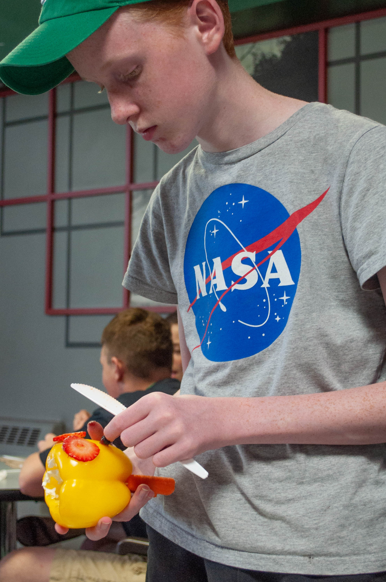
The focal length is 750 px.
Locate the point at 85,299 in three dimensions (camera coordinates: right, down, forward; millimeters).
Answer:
(-611, 48, 4260)

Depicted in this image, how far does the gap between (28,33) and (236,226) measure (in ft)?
12.7

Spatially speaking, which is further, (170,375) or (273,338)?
(170,375)

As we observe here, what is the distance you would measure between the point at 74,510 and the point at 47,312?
12.0ft

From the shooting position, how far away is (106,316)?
13.6ft

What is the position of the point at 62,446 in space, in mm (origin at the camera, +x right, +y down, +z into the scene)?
(-150, 178, 864)

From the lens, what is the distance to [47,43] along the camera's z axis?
32.6 inches

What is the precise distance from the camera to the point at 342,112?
0.88 metres

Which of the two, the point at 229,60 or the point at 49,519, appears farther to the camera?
the point at 49,519

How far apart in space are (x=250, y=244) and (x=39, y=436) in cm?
354

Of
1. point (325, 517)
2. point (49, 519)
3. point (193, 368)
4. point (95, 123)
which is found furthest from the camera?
point (95, 123)

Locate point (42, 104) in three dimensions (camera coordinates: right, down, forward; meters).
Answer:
(-0.89, -1.10, 4.44)

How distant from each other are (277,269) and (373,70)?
269cm

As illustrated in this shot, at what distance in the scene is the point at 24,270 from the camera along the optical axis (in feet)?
14.8

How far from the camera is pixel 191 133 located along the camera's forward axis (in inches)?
35.0

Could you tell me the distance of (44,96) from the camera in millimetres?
4499

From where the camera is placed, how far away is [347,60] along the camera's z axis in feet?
11.0

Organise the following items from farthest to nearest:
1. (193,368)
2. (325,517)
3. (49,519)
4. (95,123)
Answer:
(95,123) → (49,519) → (193,368) → (325,517)

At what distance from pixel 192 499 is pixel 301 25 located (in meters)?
3.02

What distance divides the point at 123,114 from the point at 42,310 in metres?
3.67

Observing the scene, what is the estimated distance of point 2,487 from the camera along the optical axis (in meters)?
2.62

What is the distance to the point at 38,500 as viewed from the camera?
2.82 meters

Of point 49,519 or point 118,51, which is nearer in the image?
point 118,51
